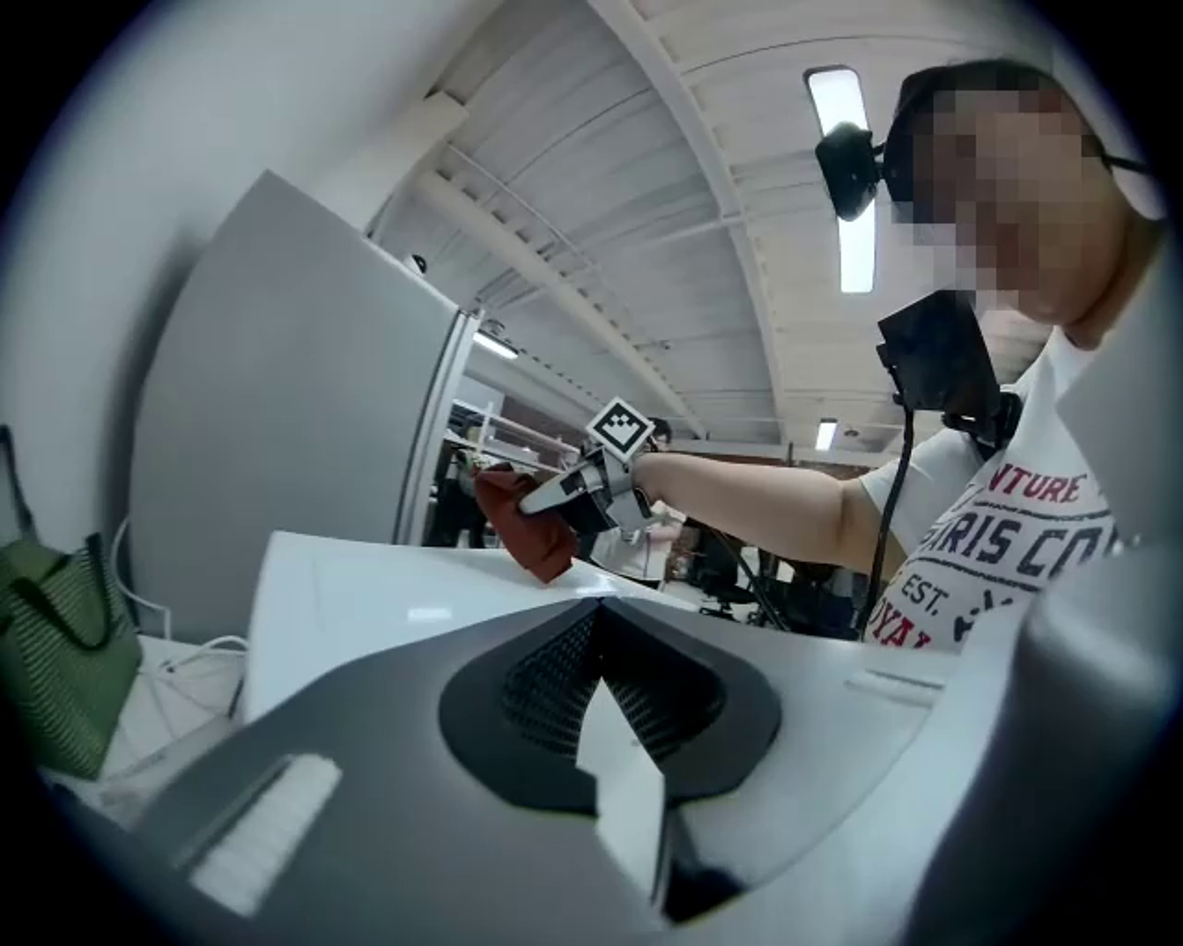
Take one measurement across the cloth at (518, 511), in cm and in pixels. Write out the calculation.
Physical span ≈ 16.0 cm
Opposite edges: (487, 470), (564, 571)
Apparent span = √((564 - 487)² + (571 - 470)²) = 127 px
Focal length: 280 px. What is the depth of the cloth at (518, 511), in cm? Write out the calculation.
Distance from the camera = focal length · physical span / apparent span = 280 · 16.0 / 127 = 35.3 cm
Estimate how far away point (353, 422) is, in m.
0.418
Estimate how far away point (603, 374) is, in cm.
389.7
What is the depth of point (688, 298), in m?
2.129
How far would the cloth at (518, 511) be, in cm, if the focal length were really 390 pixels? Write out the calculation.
Distance from the camera = focal length · physical span / apparent span = 390 · 16.0 / 127 = 49.1 cm
